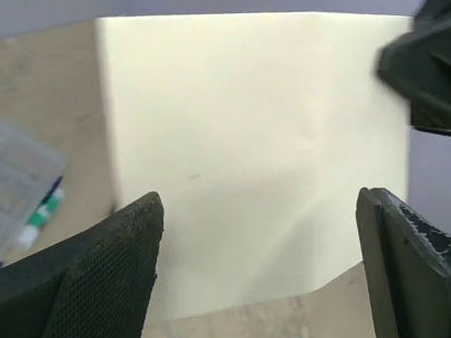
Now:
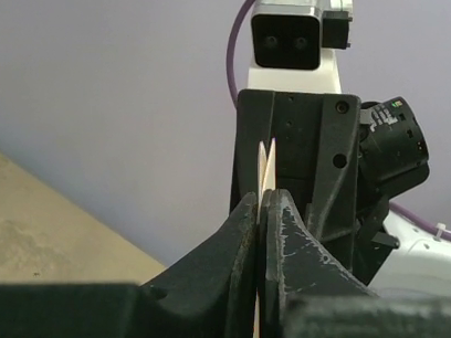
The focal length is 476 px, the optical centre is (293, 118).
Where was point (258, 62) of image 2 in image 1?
moved
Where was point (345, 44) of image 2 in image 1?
moved
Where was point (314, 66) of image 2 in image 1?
moved
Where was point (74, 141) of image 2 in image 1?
hidden
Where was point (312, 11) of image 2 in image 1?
moved
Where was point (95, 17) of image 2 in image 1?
out of view
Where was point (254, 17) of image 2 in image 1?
moved
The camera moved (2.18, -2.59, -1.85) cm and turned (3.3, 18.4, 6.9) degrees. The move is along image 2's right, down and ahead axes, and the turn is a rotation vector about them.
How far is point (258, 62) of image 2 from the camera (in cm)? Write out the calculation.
Match in image 1: it moved, so can't triangulate
Depth ≈ 30.3 cm
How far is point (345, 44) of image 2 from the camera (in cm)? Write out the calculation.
Match in image 1: it moved, so can't triangulate
Depth ≈ 29.0 cm
